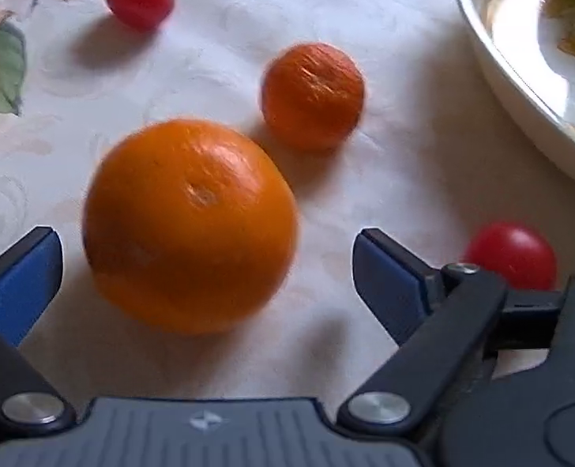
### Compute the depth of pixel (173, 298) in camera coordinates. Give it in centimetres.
13.2 cm

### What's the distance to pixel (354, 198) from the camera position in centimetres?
18.6 cm

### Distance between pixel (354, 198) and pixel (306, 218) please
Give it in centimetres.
1.7 cm

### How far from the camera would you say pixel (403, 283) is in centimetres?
11.1 cm

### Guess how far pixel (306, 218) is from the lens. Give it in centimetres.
18.1 cm

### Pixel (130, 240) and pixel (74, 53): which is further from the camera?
pixel (74, 53)

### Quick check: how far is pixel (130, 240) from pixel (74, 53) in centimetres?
11.8 cm

